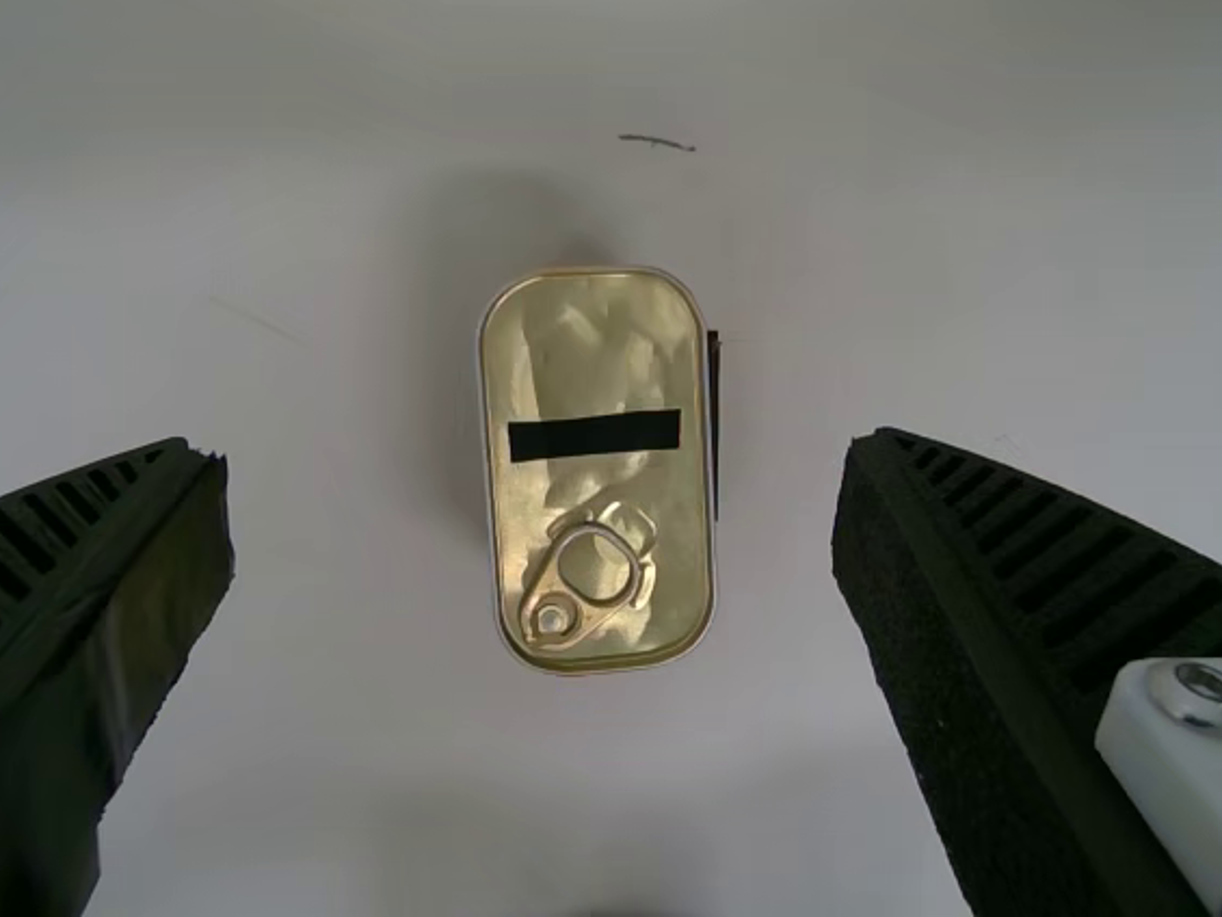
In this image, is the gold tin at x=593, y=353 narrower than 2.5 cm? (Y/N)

N

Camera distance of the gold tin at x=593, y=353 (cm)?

I'd say 19.9 cm.

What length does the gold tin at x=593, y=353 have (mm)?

Best guess, 96 mm.

